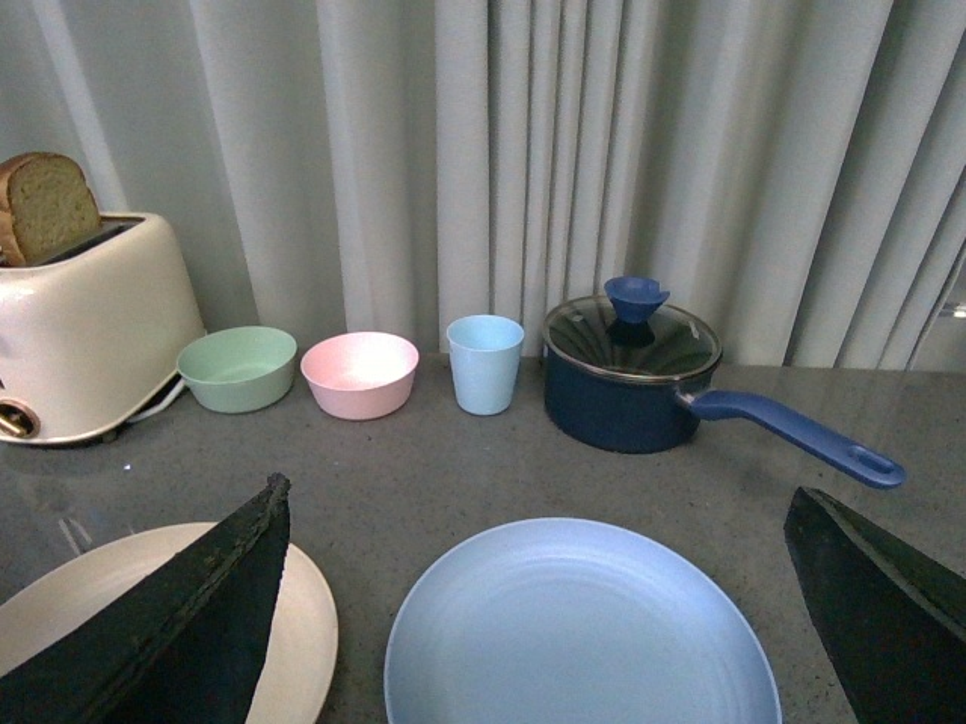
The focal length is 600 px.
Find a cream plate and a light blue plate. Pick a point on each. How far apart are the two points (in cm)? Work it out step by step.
Cream plate: pixel (302, 640), depth ≈ 35.9 cm
Light blue plate: pixel (581, 635), depth ≈ 38.4 cm
Gap across the image ≈ 17.2 cm
Depth gap = 38.4 - 35.9 = 2.5 cm
Distance = √(gap across the image² + depth gap²) = √(17.2² + 2.5²) = 17.4 cm
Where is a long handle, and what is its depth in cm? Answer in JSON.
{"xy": [793, 439], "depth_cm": 44.3}
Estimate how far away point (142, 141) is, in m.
0.612
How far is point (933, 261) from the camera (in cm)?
62.2
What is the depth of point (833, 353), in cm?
69.2
